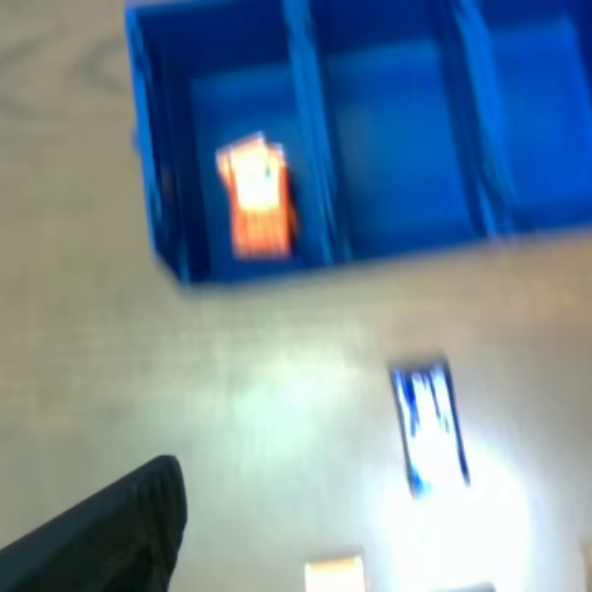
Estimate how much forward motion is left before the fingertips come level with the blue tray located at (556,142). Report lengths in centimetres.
About 32.3 cm
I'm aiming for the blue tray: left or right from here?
Right
